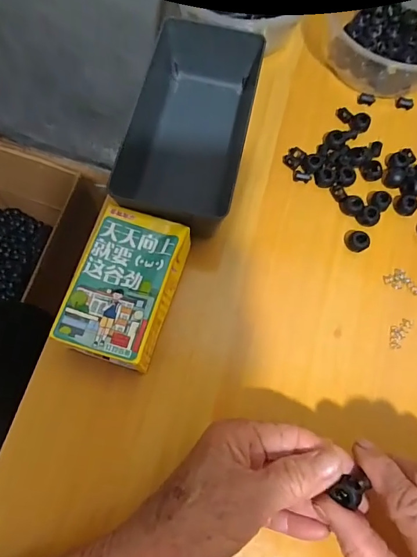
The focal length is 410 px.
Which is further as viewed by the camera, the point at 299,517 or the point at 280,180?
the point at 280,180

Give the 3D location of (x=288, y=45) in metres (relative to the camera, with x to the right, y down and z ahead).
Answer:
(0.081, -0.235, 0.409)

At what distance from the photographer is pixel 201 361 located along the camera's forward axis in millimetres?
306

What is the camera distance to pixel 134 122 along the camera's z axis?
1.031 feet

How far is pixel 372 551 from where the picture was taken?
21.2 centimetres

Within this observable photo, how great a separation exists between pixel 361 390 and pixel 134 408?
16.9cm

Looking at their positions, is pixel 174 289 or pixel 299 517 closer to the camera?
pixel 299 517

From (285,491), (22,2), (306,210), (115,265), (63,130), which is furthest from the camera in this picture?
(63,130)

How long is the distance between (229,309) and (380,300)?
0.404ft

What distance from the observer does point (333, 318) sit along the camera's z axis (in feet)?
1.053

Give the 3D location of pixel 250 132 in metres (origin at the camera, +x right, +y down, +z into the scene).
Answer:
(0.039, -0.135, 0.377)

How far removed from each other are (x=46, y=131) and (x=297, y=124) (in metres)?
0.641

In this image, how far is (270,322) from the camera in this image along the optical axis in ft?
1.040

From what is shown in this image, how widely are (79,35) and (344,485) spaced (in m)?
0.671

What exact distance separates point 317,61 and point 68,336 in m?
0.353

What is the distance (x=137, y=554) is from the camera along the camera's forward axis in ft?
0.641

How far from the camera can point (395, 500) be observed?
8.09 inches

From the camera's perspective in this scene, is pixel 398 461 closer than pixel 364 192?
Yes

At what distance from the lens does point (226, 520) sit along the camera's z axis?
0.199 meters

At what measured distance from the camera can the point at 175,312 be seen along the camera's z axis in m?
0.316

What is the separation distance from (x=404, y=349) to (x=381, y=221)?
0.109 meters

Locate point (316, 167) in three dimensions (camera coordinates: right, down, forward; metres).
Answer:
(0.095, -0.098, 0.356)

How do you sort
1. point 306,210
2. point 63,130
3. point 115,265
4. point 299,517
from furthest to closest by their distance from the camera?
1. point 63,130
2. point 306,210
3. point 115,265
4. point 299,517
